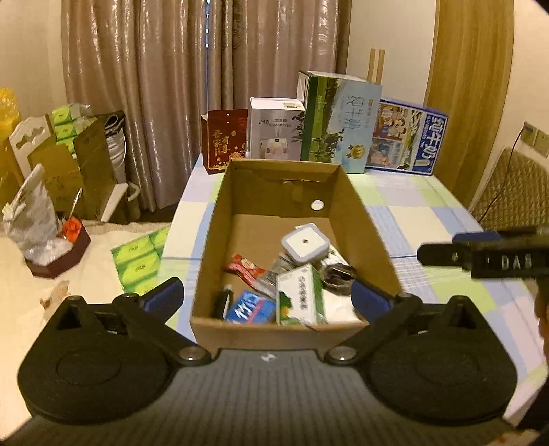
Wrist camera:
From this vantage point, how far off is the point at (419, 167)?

It's roughly 29.2 inches from the lens.

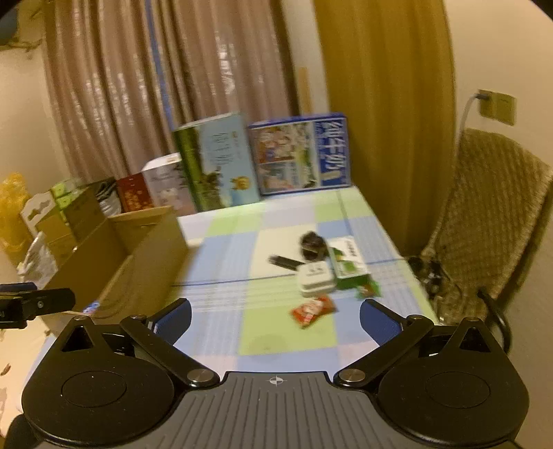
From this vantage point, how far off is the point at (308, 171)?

It's roughly 29.7 inches from the lens.

